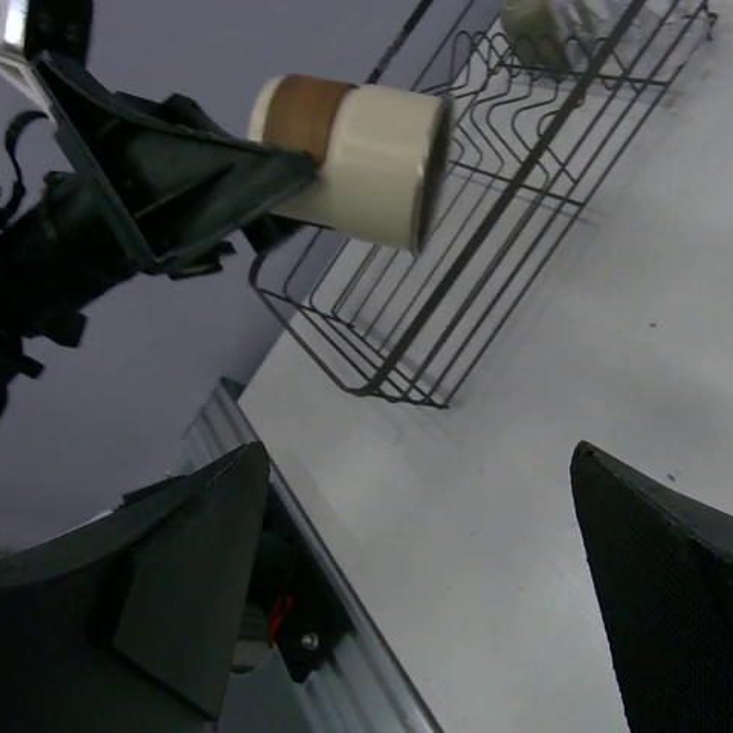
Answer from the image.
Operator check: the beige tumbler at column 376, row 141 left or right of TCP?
left
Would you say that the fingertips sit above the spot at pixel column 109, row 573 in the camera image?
yes
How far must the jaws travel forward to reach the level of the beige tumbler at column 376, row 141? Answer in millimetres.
150 mm
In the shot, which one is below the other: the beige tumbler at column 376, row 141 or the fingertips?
the fingertips
